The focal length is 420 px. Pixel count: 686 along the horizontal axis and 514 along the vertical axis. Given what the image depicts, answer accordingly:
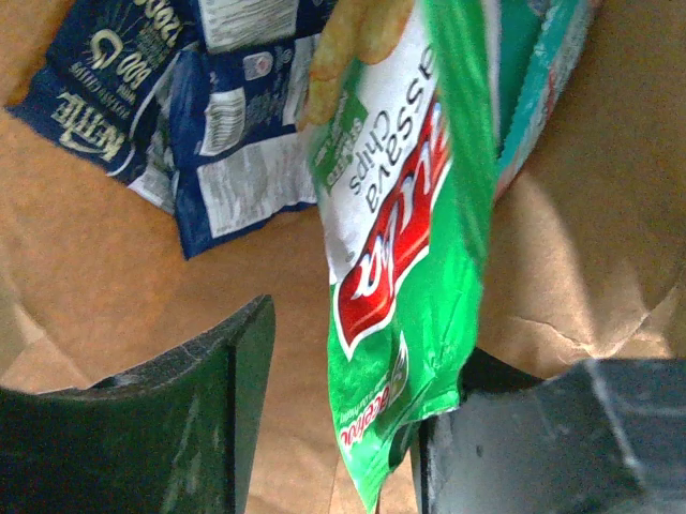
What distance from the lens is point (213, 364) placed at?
8.9 cm

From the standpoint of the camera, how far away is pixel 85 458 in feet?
0.15

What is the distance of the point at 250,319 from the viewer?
11.9cm

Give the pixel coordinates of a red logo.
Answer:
(409,227)
